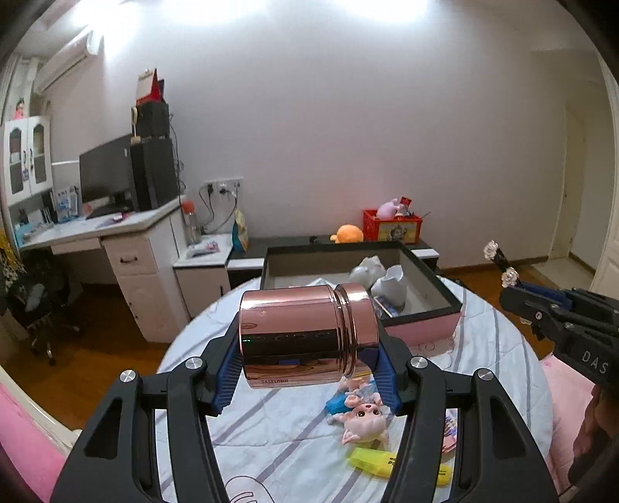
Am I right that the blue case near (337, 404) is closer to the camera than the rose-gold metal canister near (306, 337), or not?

No

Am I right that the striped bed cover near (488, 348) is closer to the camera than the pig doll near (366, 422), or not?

No

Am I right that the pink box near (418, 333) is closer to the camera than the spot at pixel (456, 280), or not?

Yes

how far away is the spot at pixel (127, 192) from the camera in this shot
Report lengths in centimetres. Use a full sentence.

The estimated depth of the spot at pixel (127, 192) from the camera is 113.7 centimetres.

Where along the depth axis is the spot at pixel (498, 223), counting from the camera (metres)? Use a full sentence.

Measured from the camera, the spot at pixel (498, 223) is 1.590 metres away.

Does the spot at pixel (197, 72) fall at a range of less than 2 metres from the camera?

Yes

